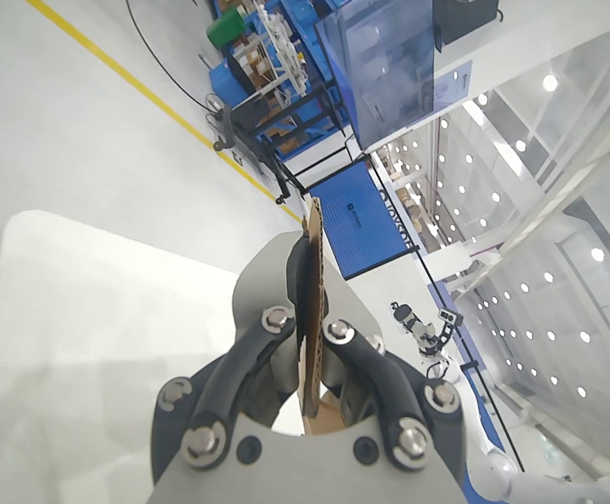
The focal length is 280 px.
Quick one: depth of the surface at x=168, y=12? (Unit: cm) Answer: About 250.2 cm.
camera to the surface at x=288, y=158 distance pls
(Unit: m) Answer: 3.497 m, roughly.
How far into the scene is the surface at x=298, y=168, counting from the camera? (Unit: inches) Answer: I'd say 149.4 in.
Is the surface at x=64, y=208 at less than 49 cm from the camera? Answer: no
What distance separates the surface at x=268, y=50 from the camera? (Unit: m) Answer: It's about 2.699 m away.
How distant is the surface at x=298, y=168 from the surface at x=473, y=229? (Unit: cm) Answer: 435.2 cm or so.
